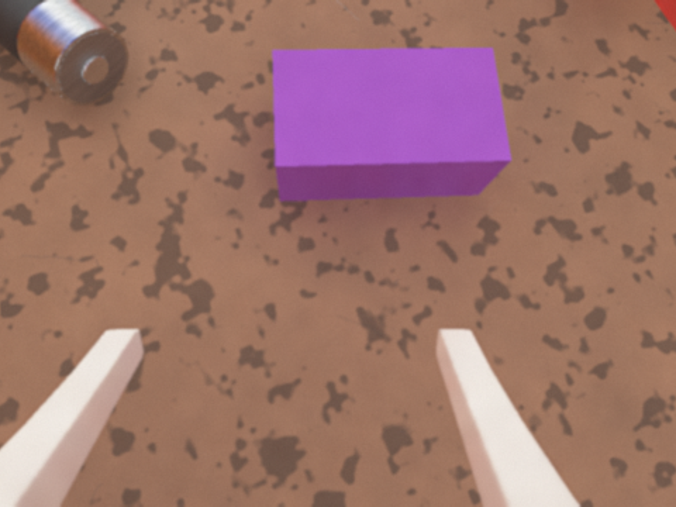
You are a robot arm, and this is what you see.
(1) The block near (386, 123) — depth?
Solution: 16.6 cm
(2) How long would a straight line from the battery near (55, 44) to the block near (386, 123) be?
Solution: 12.0 cm
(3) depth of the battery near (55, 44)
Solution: 16.4 cm
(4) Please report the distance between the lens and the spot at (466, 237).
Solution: 19.1 cm
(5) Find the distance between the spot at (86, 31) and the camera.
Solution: 16.6 cm
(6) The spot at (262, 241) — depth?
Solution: 18.4 cm
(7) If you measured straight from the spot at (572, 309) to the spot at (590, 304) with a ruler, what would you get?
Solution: 0.8 cm
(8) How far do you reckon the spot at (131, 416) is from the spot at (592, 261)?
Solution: 18.5 cm
